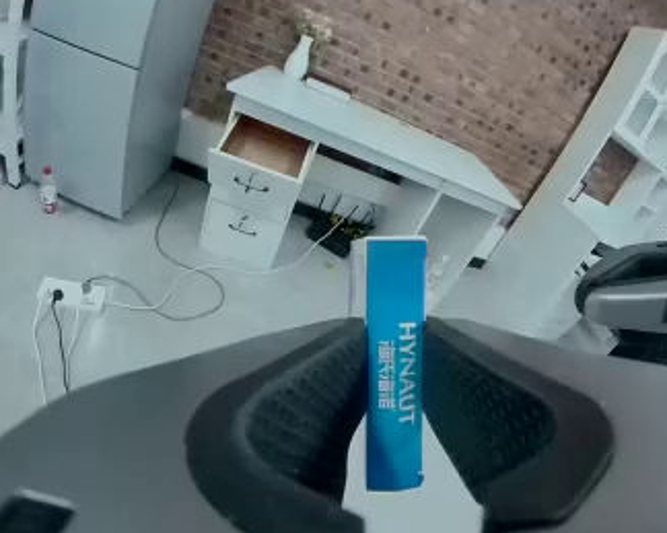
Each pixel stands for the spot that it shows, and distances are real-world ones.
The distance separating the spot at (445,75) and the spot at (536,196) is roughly 108.4 centimetres.
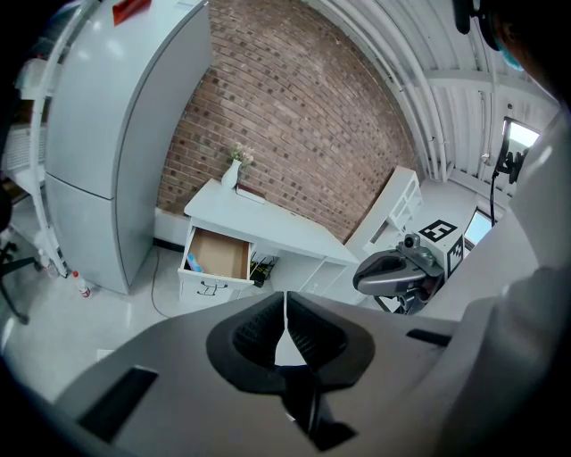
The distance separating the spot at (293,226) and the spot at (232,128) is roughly 87.0 centimetres.
